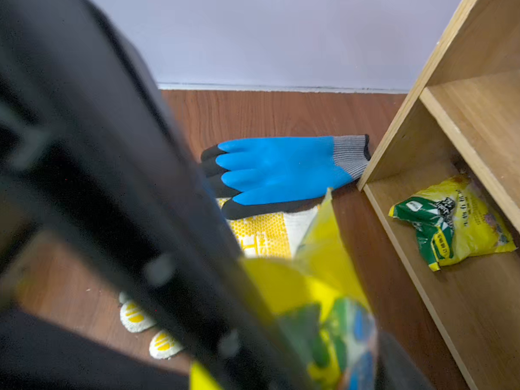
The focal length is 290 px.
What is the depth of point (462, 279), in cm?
36.2
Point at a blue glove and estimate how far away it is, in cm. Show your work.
Pixel: (274, 173)
Edge pixels: (282, 137), (294, 209)
Size in the image = sqrt((294 - 282)^2 + (209 - 137)^2) = 73 px
Real size: about 10.4 cm
Depth = focal length * real size / size in the image = 290 * 10.4 / 73 = 41.3 cm
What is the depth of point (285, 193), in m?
0.37
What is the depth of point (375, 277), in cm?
35.7
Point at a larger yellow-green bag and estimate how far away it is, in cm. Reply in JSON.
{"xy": [461, 229], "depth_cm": 35.7}
